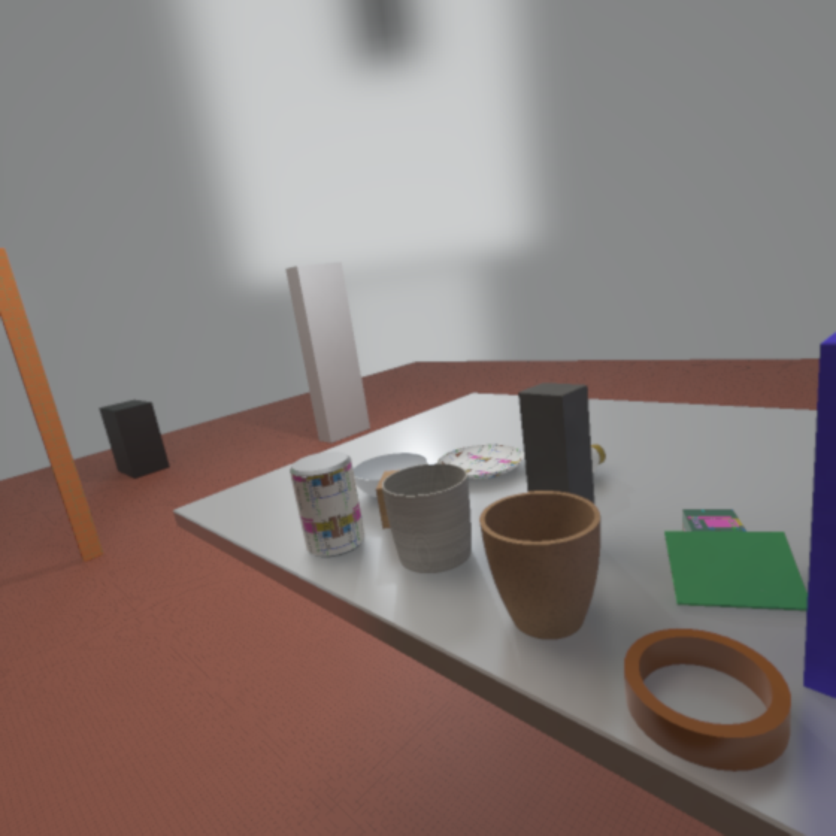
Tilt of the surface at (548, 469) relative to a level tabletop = 90°
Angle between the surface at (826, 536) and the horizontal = 90°
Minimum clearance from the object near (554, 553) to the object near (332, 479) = 20.3 cm
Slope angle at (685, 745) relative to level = 90°
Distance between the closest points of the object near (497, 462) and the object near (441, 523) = 15.3 cm
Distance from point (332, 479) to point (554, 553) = 28.7 cm
